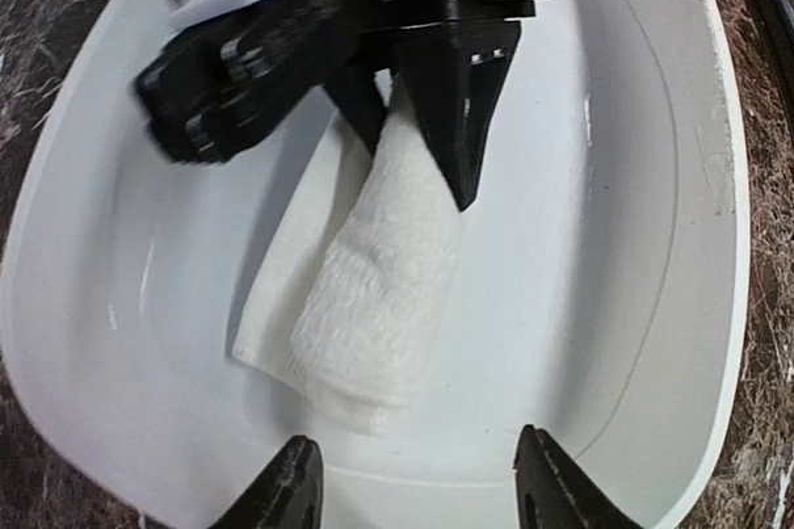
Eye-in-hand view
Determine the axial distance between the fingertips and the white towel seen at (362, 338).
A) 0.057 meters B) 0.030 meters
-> A) 0.057 meters
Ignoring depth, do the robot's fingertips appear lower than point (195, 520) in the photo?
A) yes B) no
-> B) no
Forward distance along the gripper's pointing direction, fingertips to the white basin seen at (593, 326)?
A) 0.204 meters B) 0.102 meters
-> B) 0.102 meters
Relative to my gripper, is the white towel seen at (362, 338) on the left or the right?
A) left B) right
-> A) left
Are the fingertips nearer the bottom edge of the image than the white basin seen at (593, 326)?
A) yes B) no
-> A) yes
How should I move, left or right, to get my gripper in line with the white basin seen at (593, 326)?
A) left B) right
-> B) right
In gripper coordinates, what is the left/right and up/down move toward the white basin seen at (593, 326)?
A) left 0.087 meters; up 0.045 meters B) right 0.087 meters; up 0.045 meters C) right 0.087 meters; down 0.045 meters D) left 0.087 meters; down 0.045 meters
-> C) right 0.087 meters; down 0.045 meters
